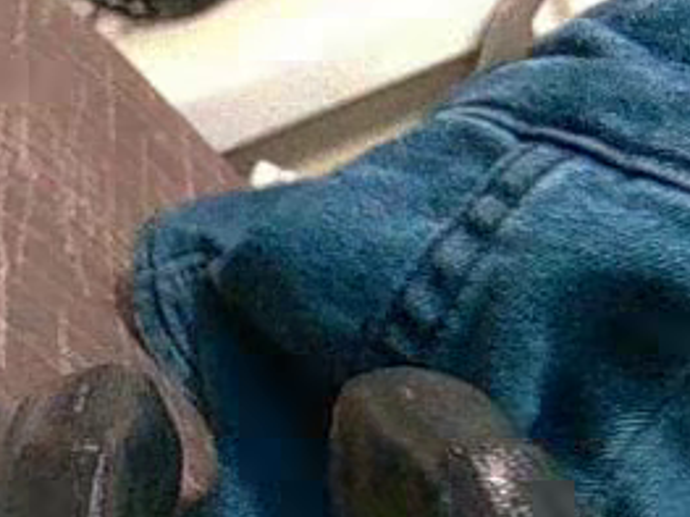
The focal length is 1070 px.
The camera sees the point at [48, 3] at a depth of 0.477 m.
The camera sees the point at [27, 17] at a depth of 0.450 m.
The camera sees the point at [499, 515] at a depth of 0.072 m.
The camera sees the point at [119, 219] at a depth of 0.384 m.
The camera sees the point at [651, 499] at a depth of 0.154 m.
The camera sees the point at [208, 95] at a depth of 0.552 m.
